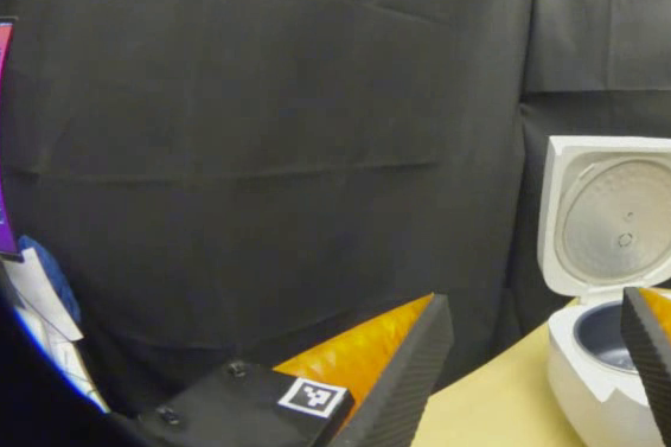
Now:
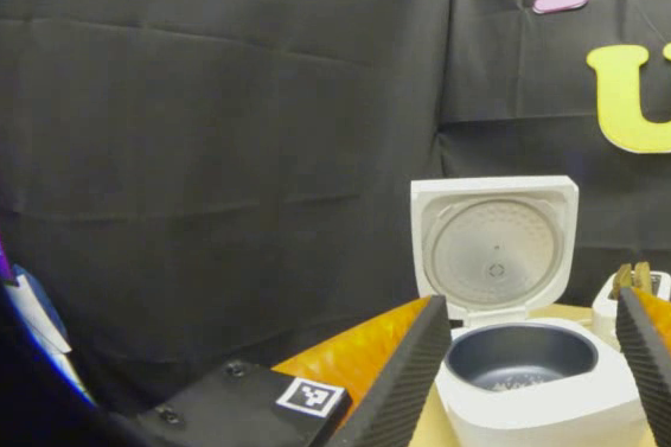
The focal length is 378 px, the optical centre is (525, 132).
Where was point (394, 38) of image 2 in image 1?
[480, 3]
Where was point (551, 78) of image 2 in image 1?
[644, 52]
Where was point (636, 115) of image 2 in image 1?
out of view
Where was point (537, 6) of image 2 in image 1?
out of view
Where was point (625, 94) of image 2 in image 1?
out of view
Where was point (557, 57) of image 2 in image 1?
[650, 31]
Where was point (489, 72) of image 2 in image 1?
[577, 44]
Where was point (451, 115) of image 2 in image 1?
[536, 85]
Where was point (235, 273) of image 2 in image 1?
[298, 243]
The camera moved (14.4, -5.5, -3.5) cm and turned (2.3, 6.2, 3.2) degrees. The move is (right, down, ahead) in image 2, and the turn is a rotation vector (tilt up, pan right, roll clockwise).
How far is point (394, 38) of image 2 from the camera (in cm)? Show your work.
Match in image 1: (480, 3)
Lens distortion: too large to triangulate
Depth ≈ 117.1 cm
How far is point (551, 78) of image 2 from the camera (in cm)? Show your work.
Match in image 1: (644, 52)
Lens distortion: too large to triangulate
Depth ≈ 113.3 cm
